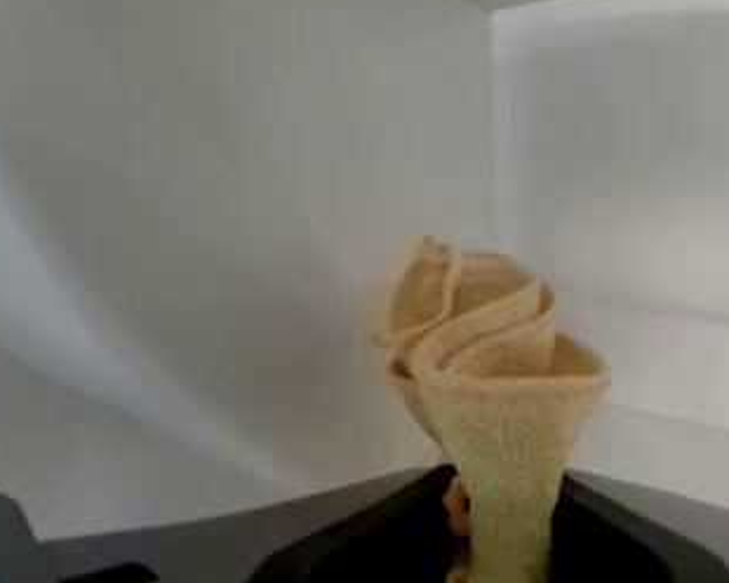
Nearer to camera: the point at (419, 233), or the point at (551, 520)? I'd say the point at (551, 520).
What's the depth to the point at (511, 22)? The camera is 6.2 inches from the point at (511, 22).
what depth is the point at (516, 210) at Close to 7.7 inches.
Quick one: depth of the point at (396, 137)? Around 5.3 inches.
Depth of the point at (565, 219) from the viewer? Around 6.9 inches.
How much distance separates the camera from the point at (664, 200)? That's 5.1 inches.
I'd like to know the distance between the point at (516, 210) and the point at (511, 22). I get 4.3 inches.
